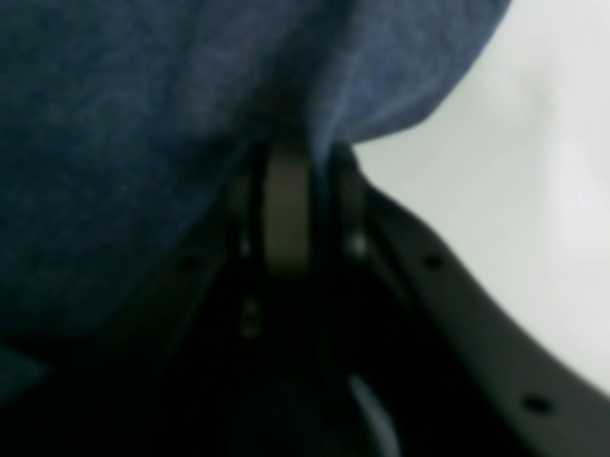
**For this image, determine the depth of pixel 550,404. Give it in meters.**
It's 0.058 m away.

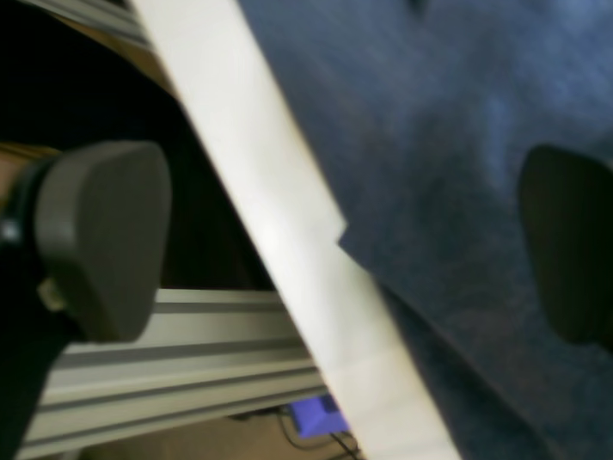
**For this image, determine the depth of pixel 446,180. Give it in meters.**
It's 0.215 m away.

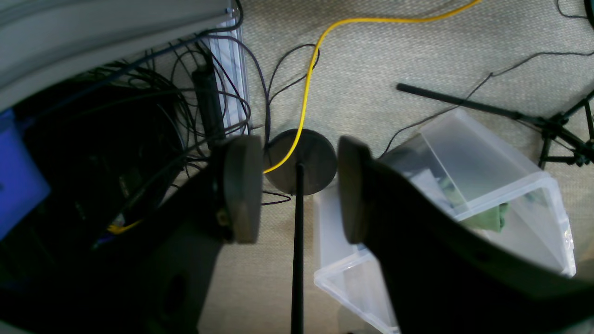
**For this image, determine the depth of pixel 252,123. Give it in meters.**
It's 0.696 m away.

